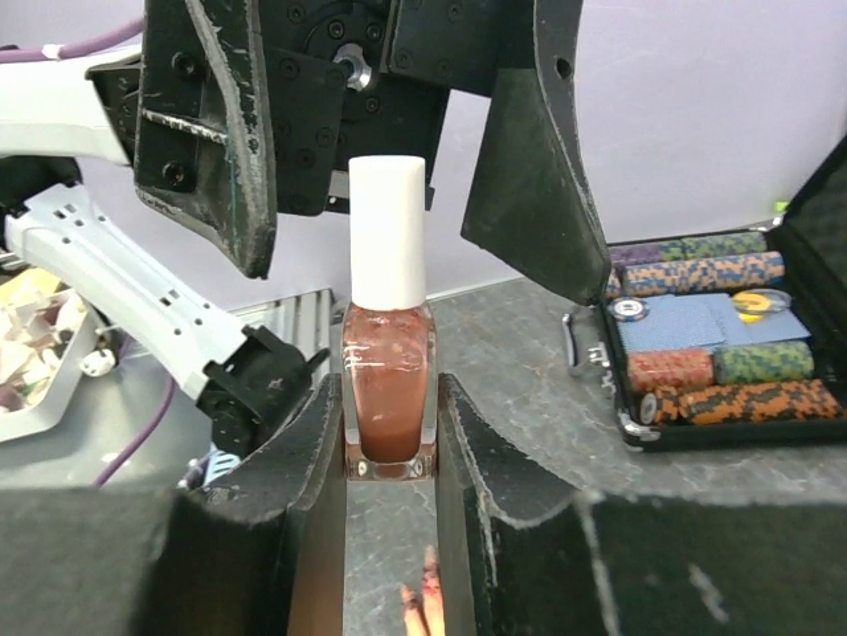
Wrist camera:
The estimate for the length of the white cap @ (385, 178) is 0.031 metres.
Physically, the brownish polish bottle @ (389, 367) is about 0.067 metres in length.
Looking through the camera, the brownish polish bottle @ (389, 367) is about 0.117 metres away.
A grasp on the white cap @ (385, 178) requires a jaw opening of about 0.015 metres.
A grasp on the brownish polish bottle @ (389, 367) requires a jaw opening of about 0.019 metres.
